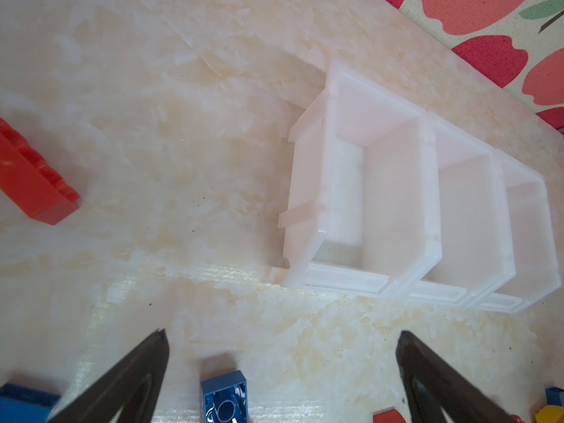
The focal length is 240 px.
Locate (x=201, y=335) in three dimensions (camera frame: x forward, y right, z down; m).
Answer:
(0.196, -0.066, 0.095)

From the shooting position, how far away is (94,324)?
0.557 ft

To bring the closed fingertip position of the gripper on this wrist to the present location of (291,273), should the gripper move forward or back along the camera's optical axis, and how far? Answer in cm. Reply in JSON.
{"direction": "forward", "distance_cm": 9.8}

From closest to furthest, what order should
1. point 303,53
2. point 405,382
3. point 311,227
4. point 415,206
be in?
point 405,382
point 311,227
point 415,206
point 303,53

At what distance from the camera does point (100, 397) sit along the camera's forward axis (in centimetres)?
6.4

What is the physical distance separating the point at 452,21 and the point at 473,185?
0.351 metres

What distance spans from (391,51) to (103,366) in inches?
19.51

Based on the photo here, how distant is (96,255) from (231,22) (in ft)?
0.834

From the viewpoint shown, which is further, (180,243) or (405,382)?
(180,243)

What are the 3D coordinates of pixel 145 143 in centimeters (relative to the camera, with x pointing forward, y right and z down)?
(20.2, -11.7, -5.4)

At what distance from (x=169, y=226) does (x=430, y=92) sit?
44.6 cm

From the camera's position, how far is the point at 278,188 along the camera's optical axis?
0.248 metres

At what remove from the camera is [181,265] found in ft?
0.651

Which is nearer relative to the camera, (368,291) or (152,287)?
(152,287)

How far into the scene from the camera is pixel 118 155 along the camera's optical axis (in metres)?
0.193

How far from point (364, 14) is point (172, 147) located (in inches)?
13.92

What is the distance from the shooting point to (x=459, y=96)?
1.419ft

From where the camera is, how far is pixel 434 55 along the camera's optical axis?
0.421 meters

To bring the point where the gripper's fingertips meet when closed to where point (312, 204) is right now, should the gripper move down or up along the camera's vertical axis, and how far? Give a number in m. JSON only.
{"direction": "up", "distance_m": 0.054}

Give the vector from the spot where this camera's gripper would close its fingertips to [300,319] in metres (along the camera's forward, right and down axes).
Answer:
(0.138, 0.018, 0.049)

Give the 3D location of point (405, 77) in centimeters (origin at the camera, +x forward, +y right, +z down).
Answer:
(37.4, 19.7, -20.0)

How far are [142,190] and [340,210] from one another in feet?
0.652

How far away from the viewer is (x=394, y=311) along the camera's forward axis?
0.929 feet

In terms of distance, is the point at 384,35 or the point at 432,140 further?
the point at 384,35

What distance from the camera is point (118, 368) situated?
7.3 cm

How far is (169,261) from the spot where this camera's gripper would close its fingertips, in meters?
0.136

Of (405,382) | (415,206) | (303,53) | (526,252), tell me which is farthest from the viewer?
(526,252)
